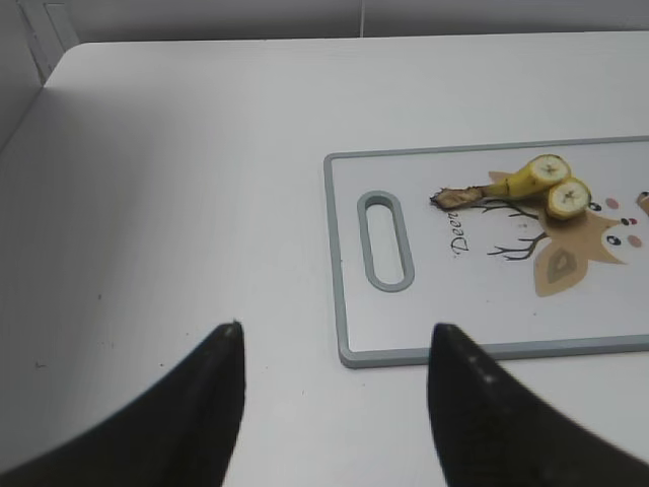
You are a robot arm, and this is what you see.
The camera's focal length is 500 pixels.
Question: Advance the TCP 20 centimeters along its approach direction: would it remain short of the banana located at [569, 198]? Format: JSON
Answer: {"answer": true}

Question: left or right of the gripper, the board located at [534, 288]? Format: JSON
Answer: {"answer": "right"}

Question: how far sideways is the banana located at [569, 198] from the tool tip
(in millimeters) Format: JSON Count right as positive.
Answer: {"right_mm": 201}

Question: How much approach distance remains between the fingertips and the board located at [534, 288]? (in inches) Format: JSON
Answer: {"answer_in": 10.0}

